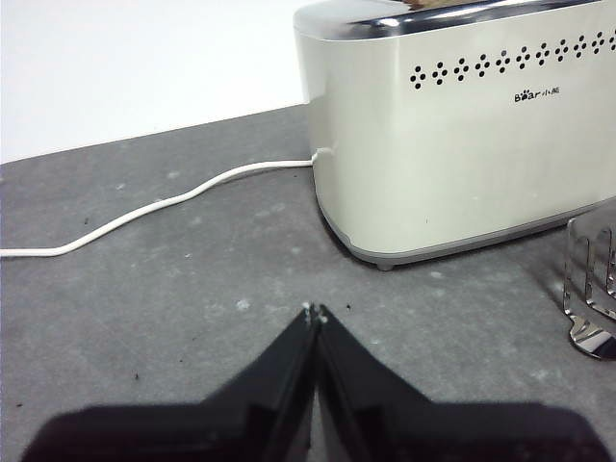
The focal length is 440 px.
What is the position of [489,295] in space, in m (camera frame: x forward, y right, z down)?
(0.302, 0.120, 0.044)

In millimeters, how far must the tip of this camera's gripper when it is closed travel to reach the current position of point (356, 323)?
169

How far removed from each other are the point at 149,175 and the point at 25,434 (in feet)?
1.212

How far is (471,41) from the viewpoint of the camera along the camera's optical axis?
0.247 metres

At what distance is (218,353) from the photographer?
11.41 inches

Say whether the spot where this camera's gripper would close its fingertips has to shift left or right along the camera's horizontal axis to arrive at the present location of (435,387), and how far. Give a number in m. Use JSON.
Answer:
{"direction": "right", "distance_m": 0.067}

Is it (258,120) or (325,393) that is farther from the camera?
(258,120)

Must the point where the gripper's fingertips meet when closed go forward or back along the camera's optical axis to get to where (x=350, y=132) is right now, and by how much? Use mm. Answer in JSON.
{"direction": "forward", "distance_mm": 145}

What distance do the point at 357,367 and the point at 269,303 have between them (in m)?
0.239

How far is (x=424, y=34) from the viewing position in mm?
240

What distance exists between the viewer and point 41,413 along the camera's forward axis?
0.874 feet

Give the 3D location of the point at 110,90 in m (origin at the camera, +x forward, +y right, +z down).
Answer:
(0.686, -0.320, -0.220)

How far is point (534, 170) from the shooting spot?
30.3 cm

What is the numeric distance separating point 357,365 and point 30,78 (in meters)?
0.745

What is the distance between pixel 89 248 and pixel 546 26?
416 millimetres

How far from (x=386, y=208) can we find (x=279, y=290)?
10.5cm

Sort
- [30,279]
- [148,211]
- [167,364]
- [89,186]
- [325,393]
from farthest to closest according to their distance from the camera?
[89,186]
[148,211]
[30,279]
[167,364]
[325,393]

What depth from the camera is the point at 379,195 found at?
29.4 cm

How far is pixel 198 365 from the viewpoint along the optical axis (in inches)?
11.14

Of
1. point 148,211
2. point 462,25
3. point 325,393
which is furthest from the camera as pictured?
point 148,211

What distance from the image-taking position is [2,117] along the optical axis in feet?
2.169

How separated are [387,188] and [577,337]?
144 mm

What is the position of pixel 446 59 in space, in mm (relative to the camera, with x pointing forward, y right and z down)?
(249, 74, -98)

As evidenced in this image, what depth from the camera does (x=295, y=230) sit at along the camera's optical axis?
16.01 inches

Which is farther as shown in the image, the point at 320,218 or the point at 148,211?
the point at 148,211

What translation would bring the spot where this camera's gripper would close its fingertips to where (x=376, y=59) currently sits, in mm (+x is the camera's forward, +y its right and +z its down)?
(113, 35, -124)

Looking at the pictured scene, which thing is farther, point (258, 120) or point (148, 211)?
point (258, 120)
